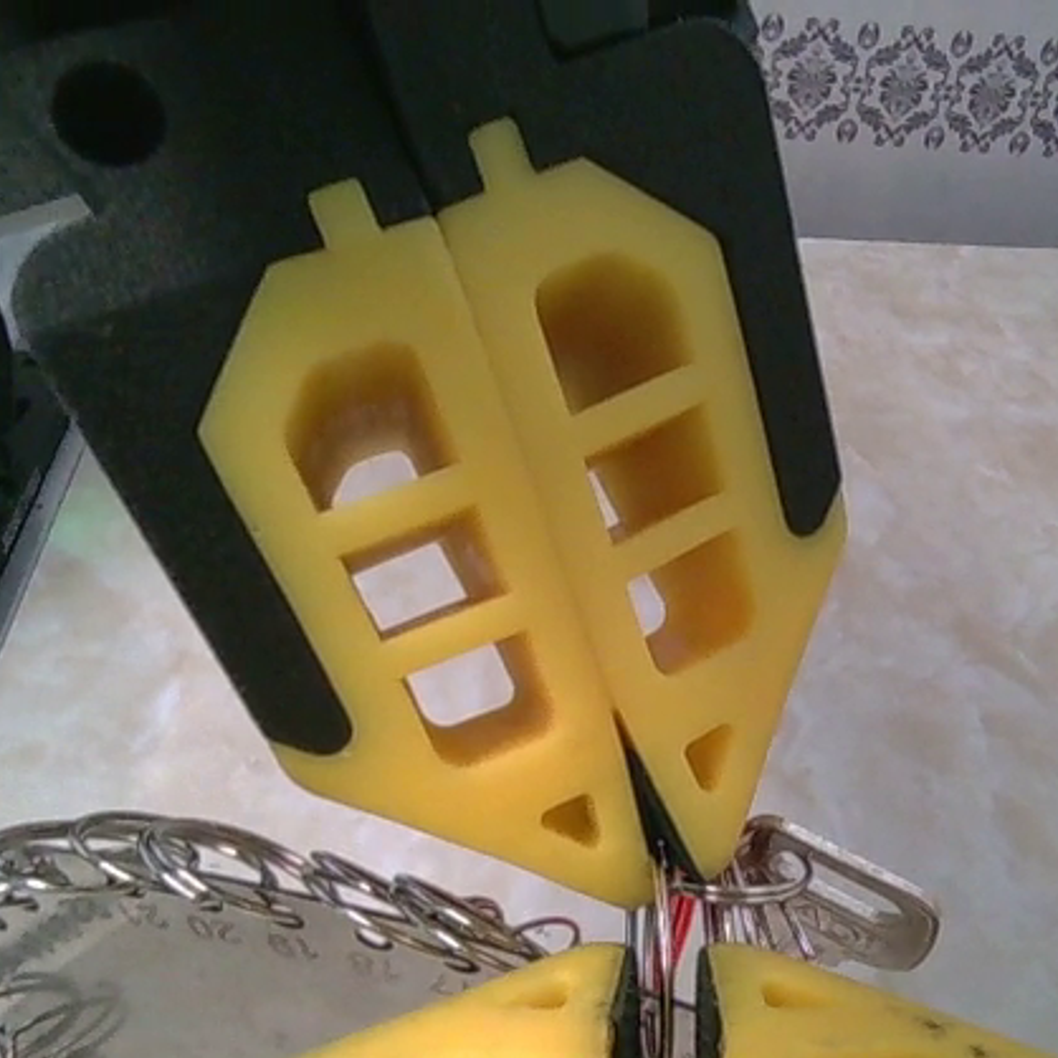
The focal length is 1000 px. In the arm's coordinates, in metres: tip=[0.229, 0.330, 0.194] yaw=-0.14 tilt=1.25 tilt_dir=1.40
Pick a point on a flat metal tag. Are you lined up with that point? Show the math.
Flat metal tag: pixel (236, 975)
Spot straight below the gripper: below the image
Offset right in the image ≈ -0.049 m
Offset up in the image ≈ 0.013 m
Image right, in the arm's axes = (cos(yaw), sin(yaw)) = (cos(-0.14), sin(-0.14)) = (0.990, -0.140)
Image up, in the arm's axes = (-sin(yaw), cos(yaw)) = (0.140, 0.990)
Move = offset right * image right + offset up * image up = -0.049 * (0.990, -0.140) + 0.013 * (0.140, 0.990) = (-0.047, 0.020) m
New position = tip + move = (0.229, 0.330) + (-0.047, 0.020) = (0.182, 0.350) m
Length of the move = sqrt((-0.047)^2 + 0.020^2) = 0.051 m
Lined up (within 0.02 m)? 0.051 >= 0.02, so no
